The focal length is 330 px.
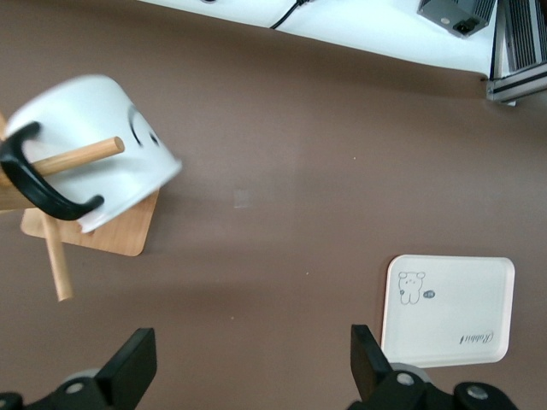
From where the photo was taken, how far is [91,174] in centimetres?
21.4

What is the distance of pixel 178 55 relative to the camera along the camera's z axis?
1.661ft

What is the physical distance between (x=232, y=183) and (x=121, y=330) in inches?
11.04

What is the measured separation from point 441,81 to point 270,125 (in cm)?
35.6

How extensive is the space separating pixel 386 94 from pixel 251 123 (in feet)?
0.854

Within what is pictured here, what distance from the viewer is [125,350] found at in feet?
0.416

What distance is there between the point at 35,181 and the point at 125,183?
0.050 meters

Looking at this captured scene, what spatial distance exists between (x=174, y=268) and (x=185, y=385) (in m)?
0.191

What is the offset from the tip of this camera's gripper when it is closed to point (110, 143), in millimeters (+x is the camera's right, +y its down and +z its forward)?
(-81, -98, 18)

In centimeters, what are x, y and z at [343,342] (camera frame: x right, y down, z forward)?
(12.1, 24.3, 59.8)

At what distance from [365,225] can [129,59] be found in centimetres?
47.1

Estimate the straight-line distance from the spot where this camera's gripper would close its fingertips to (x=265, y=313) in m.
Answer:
0.409

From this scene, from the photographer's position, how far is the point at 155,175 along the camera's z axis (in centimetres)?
23.7

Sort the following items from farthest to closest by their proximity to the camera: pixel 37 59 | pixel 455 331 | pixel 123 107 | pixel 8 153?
pixel 455 331 > pixel 37 59 > pixel 123 107 > pixel 8 153

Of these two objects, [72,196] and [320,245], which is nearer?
[72,196]

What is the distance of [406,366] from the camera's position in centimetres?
63.0

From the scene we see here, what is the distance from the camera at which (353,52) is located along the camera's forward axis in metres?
0.584

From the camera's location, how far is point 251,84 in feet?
1.766

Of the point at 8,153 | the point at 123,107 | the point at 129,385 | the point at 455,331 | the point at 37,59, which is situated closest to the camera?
the point at 129,385

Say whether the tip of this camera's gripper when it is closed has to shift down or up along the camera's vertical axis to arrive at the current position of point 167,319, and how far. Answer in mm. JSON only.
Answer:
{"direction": "down", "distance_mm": 112}

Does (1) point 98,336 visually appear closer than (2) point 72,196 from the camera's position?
No

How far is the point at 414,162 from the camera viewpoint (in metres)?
0.625

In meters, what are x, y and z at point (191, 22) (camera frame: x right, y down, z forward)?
(-0.131, -0.289, 0.510)

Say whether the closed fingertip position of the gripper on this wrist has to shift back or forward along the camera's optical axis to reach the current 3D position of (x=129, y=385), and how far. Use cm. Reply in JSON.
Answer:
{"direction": "back", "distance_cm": 4.2}

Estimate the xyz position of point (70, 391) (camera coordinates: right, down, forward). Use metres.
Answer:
(-0.063, 0.056, 0.101)

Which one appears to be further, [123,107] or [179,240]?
[179,240]

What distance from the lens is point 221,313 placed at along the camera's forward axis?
0.537 m
